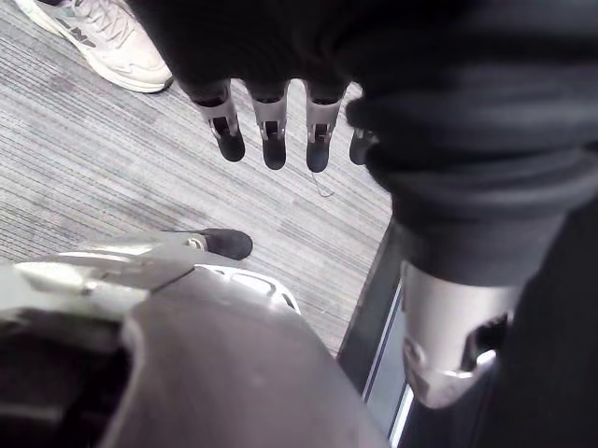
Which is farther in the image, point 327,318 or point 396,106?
point 327,318

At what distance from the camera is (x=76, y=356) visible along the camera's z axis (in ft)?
0.258

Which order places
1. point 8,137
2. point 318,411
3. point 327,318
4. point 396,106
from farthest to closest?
point 327,318 → point 8,137 → point 318,411 → point 396,106

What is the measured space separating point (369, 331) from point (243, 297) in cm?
52.3

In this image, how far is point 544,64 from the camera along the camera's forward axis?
0.044 metres

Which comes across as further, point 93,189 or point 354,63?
point 93,189

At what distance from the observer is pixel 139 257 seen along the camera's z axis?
0.599ft

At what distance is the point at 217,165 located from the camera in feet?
1.921

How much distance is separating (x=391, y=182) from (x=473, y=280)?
0.031 metres

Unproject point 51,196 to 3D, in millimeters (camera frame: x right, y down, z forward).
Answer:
(-434, -61, 480)

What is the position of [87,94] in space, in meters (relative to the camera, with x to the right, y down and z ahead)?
(-0.392, -0.245, 0.503)

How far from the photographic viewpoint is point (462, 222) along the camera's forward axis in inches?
2.48

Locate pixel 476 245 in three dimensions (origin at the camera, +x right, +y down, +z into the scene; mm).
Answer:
(38, 3, 65)

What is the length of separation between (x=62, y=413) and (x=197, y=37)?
0.328ft

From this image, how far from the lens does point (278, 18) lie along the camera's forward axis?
6.4 cm

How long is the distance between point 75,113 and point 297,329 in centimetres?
59.5

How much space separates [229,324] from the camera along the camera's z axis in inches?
4.29

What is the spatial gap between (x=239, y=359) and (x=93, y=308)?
0.052 m

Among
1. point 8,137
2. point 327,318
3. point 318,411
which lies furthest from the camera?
point 327,318

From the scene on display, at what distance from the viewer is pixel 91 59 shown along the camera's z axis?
50.0 centimetres

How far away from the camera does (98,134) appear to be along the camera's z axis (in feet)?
1.666

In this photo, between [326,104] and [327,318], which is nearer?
[326,104]

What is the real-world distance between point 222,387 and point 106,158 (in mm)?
575
